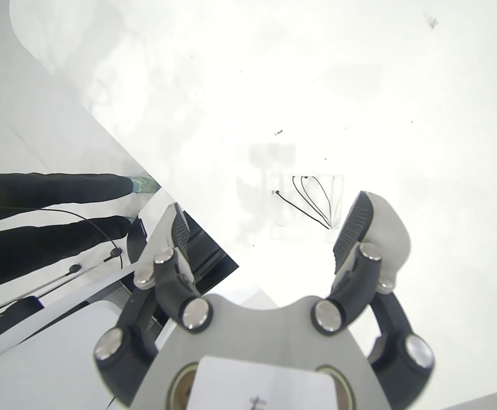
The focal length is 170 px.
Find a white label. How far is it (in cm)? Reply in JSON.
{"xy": [225, 383], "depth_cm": 4.1}
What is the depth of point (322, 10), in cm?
21.6
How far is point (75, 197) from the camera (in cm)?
76.3
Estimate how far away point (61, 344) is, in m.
0.256
